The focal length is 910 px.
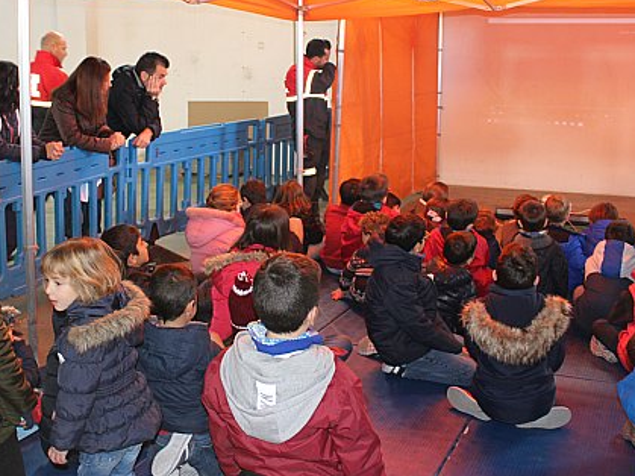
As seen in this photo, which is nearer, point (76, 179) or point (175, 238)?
point (76, 179)

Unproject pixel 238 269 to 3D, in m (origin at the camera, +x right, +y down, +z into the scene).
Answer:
(-0.44, 0.17, 5.03)

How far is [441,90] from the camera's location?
11.9m

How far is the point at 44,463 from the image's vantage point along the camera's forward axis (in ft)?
13.5

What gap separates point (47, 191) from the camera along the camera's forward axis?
21.6 feet

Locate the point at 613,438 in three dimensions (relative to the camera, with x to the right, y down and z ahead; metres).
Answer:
(1.45, 0.98, 4.58)

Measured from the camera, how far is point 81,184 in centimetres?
694

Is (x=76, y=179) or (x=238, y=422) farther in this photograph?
(x=76, y=179)

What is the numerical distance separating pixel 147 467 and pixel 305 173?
17.1ft

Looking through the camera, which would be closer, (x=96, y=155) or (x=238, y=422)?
(x=238, y=422)

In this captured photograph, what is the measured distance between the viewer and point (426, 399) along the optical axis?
499 centimetres

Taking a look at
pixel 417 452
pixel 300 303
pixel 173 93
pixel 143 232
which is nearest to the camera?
pixel 300 303

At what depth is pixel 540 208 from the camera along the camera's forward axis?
19.8 ft

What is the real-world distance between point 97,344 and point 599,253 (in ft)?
11.9

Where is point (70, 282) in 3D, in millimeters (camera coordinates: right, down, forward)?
(-898, 163, 3271)

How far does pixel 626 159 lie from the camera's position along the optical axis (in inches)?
448

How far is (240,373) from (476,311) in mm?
2010

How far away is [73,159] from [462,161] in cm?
658

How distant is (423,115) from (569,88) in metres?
1.96

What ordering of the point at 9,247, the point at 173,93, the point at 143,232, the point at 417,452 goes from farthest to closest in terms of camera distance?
the point at 173,93 > the point at 143,232 > the point at 9,247 > the point at 417,452

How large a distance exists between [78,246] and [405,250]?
216cm

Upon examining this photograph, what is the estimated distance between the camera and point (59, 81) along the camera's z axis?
326 inches

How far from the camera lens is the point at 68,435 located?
3.17 m
